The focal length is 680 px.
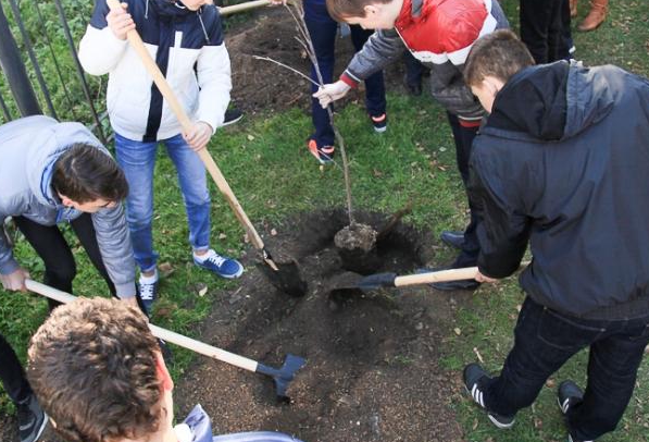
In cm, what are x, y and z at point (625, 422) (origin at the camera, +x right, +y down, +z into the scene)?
(142, 95, 336)

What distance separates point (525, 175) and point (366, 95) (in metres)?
2.98

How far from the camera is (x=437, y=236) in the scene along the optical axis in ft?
14.2

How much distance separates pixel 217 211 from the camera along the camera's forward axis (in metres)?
4.71

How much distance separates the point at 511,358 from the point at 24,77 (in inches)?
128

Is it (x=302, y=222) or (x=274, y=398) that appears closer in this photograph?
(x=274, y=398)

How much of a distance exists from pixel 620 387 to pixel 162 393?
200cm

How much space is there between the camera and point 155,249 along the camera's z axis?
447cm

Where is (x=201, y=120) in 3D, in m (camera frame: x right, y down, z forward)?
(-0.65, -0.53, 3.51)

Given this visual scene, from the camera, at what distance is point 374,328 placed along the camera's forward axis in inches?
150

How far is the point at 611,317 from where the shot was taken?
7.99 feet

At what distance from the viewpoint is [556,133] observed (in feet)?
7.02

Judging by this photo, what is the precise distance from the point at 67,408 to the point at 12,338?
9.30ft

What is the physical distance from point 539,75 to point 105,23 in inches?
81.6

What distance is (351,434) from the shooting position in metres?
3.32

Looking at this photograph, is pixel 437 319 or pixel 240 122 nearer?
pixel 437 319

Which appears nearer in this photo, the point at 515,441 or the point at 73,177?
the point at 73,177

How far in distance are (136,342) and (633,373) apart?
6.72 ft

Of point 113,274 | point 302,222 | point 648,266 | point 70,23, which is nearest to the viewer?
point 648,266

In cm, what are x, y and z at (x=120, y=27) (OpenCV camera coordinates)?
(-96, -90, 308)

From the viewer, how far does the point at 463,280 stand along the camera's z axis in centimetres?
392

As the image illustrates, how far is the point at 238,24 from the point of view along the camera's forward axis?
6.81m

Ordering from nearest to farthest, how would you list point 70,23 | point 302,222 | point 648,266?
point 648,266 → point 302,222 → point 70,23
